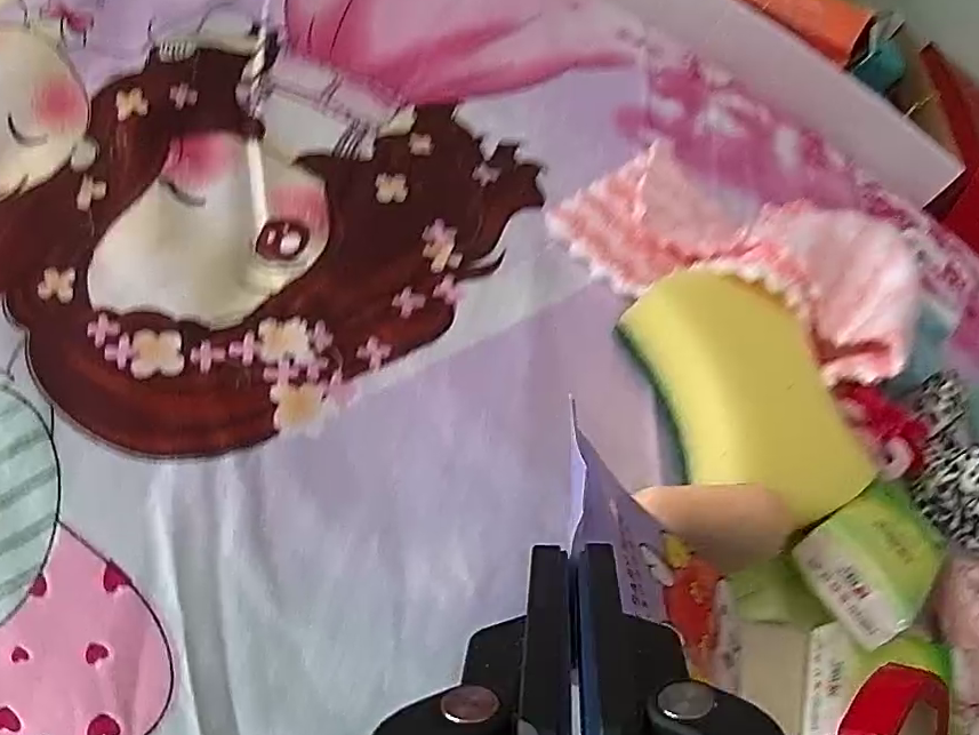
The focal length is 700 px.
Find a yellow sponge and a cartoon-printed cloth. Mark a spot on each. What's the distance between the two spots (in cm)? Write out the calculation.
Yellow sponge: at (731, 365), depth ≈ 23.2 cm
Cartoon-printed cloth: at (115, 390), depth ≈ 17.1 cm
Offset in the image plane ≈ 18.4 cm
Depth offset = 23.2 - 17.1 = 6.1 cm
Straight-line distance = sqrt(offset in the image plane^2 + depth offset^2) = sqrt(18.4^2 + 6.1^2) = 19.4 cm
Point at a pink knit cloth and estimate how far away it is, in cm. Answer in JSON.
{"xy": [642, 225], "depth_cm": 28.0}
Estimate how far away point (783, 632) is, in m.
0.228
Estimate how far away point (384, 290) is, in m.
0.226
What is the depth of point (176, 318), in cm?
19.0
